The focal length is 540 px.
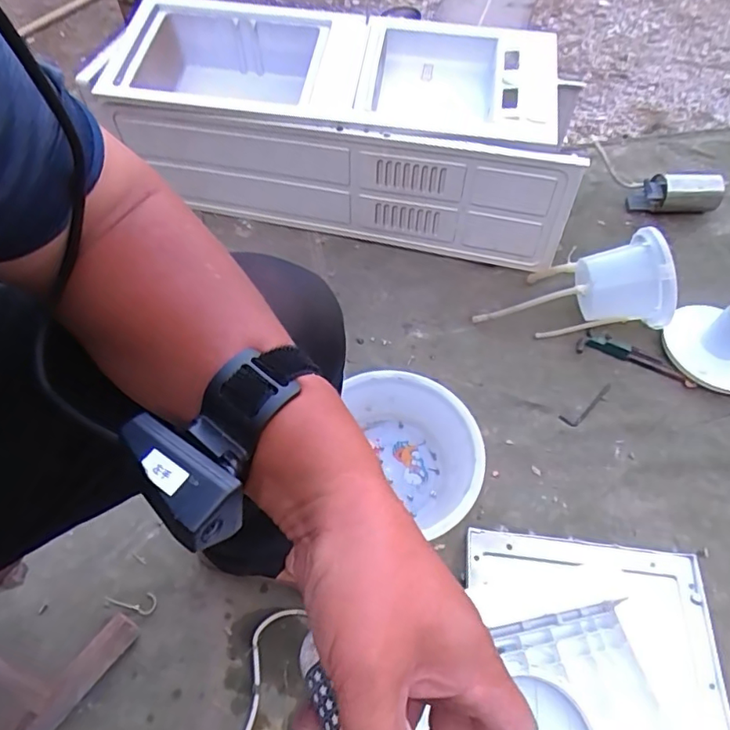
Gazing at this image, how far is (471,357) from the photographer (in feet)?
3.061

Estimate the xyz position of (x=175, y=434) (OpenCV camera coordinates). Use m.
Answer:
(-0.093, 0.034, 0.265)

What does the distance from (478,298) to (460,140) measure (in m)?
0.277

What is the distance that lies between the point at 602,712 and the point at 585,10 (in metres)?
1.675

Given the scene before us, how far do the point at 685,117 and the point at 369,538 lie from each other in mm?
1399

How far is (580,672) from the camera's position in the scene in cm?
63.1

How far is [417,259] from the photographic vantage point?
1.089 metres

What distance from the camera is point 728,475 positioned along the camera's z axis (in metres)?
0.793

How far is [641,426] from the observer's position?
834mm

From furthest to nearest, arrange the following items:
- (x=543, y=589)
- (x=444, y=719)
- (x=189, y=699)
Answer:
(x=543, y=589)
(x=189, y=699)
(x=444, y=719)

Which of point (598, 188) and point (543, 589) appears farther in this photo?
point (598, 188)

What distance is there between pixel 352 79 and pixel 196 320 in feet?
3.643

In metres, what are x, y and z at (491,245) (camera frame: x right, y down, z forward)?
(0.240, -0.227, 1.024)

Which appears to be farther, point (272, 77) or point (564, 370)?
point (272, 77)

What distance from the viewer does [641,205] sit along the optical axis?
1.080 m

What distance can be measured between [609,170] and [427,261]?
422 mm

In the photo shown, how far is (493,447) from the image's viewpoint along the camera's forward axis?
831 mm

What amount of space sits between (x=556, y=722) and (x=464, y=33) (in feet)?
3.857

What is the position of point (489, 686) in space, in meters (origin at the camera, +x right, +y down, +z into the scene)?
(0.051, 0.131, 0.220)

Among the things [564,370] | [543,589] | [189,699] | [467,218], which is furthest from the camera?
[467,218]

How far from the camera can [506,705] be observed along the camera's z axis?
0.223 m

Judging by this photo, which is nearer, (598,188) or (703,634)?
(703,634)

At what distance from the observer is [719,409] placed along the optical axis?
850 mm
